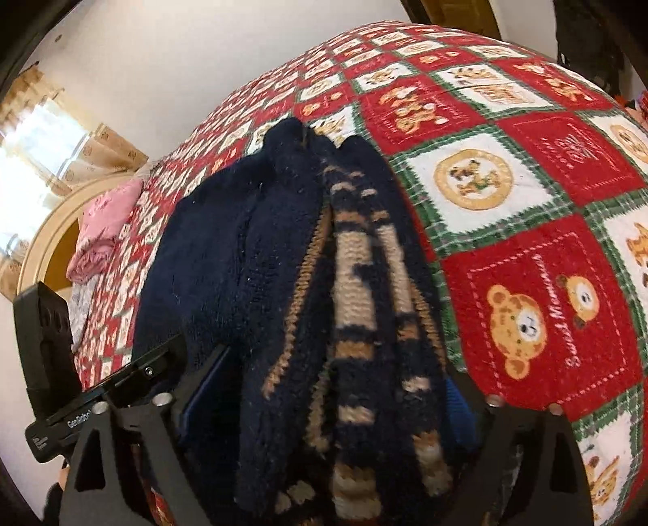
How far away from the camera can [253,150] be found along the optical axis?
32.1cm

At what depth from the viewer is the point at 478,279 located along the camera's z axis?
0.331 feet

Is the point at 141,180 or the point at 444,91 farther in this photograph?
the point at 141,180

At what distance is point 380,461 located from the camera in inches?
2.41

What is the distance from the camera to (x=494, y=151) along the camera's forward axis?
4.75 inches

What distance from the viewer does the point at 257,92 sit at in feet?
2.045

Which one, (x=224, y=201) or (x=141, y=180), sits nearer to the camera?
(x=224, y=201)

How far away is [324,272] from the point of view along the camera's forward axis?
0.300ft

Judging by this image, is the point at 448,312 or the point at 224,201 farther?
the point at 224,201

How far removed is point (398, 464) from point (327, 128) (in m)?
0.292

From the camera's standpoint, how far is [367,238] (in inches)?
3.65

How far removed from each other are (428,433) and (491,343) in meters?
0.050

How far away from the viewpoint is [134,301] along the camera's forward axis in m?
0.370

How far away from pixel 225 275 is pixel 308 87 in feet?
1.431

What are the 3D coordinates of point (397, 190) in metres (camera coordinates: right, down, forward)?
(0.040, -0.049, 0.128)

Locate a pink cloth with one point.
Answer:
(105, 226)

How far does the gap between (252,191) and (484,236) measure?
0.147 meters

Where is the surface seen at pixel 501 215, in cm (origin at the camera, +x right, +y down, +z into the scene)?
(9.4, -3.3, 10.5)
